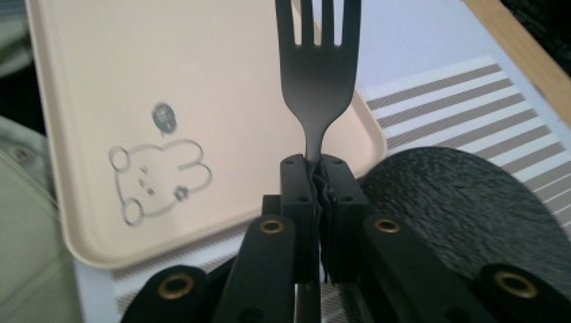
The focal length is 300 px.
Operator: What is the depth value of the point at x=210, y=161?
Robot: 25.2 cm
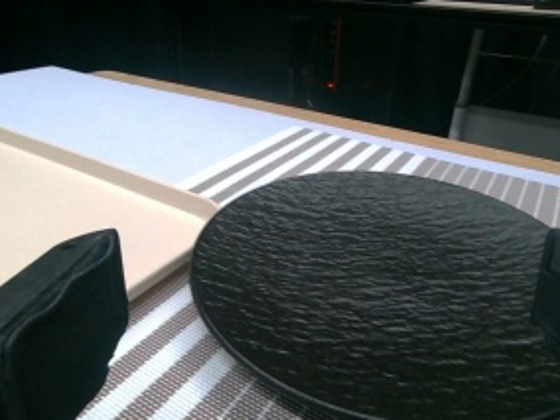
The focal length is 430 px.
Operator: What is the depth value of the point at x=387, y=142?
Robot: 44.1 cm
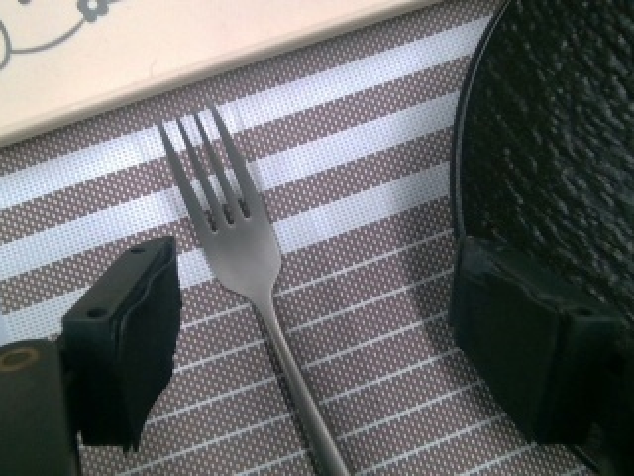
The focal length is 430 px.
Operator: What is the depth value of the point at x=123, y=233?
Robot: 13.9 cm
